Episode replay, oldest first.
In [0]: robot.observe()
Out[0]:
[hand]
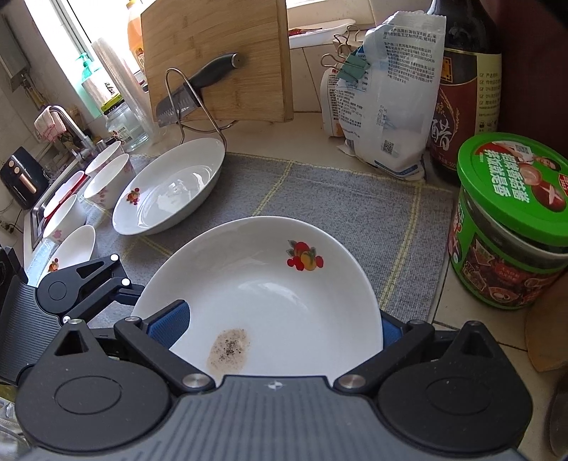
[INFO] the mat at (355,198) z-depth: 23.2 cm.
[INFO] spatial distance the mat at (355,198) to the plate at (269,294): 12.4 cm.
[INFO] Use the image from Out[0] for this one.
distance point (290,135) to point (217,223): 16.5 cm.
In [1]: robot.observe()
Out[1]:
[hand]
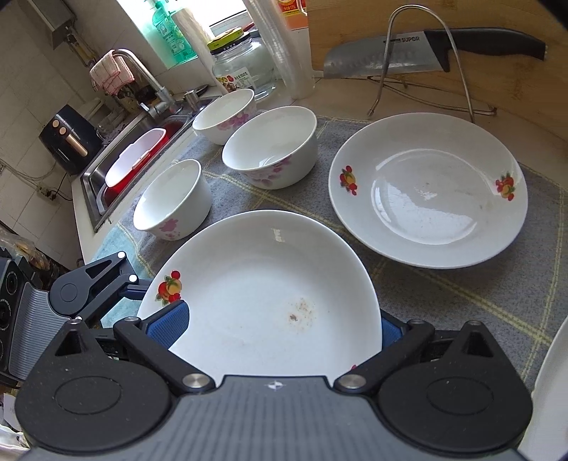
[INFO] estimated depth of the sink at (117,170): 61.1 cm.
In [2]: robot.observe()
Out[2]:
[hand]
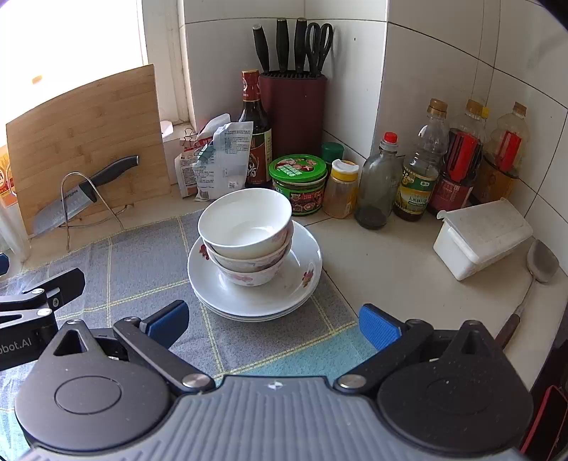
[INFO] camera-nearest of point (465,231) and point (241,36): Point (465,231).
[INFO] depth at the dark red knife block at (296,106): 45.0 cm.
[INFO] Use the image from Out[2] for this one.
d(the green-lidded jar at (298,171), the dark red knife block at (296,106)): 13.0 cm.
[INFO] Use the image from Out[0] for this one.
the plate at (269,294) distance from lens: 16.6 cm.
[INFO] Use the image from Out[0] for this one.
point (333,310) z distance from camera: 13.8 cm.
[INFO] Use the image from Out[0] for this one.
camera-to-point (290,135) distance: 34.4 cm.
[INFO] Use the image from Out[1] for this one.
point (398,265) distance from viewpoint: 19.3 cm.
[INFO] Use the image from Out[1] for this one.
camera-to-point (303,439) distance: 4.0 cm.
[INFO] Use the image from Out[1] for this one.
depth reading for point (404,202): 21.3 cm.
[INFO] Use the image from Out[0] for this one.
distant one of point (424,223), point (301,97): Point (301,97).
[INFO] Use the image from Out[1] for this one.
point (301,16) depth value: 32.3 cm.
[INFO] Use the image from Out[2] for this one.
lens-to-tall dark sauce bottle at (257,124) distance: 44.5 cm.
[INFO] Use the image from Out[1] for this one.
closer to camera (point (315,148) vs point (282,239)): Point (282,239).
